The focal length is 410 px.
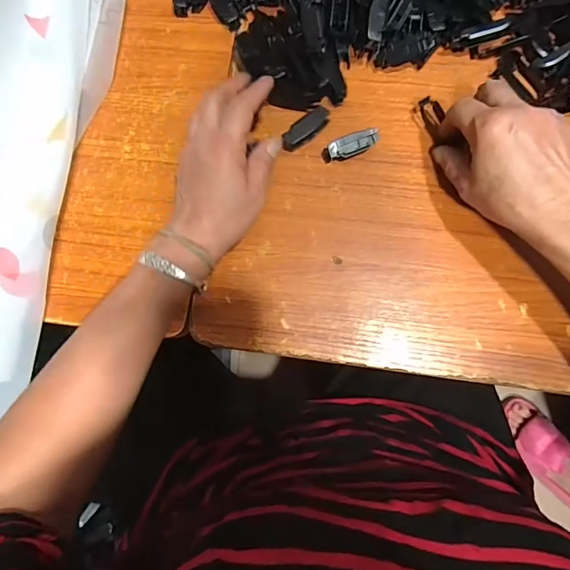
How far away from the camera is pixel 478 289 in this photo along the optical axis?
1.171 ft

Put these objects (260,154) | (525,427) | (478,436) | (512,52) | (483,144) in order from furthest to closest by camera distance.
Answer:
(525,427) → (478,436) → (512,52) → (260,154) → (483,144)

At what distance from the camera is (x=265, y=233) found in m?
0.368

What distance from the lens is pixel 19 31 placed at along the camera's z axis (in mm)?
369

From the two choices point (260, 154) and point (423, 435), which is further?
point (423, 435)

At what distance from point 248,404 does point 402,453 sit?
55.6 cm

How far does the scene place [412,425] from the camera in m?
0.421

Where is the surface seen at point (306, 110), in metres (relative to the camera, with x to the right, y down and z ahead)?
(0.020, -0.163, 0.374)

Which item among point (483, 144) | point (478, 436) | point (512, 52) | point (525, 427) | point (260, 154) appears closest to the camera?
point (483, 144)

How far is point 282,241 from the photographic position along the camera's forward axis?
36.7cm

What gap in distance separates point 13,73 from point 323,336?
1.225ft

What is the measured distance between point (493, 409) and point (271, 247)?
28.8cm

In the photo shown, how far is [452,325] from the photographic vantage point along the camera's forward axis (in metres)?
0.353

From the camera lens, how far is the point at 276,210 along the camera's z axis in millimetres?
371

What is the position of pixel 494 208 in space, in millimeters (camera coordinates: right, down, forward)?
(153, -57, 305)

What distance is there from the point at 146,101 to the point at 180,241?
17.4 cm

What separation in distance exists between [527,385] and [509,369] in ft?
0.059

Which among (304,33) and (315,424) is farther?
(315,424)

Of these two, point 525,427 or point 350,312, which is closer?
point 350,312

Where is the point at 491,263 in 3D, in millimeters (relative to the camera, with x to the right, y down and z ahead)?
(176, -20, 359)

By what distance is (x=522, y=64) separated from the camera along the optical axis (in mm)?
375

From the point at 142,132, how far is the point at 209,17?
0.139 m

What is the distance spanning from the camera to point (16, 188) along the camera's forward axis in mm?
372
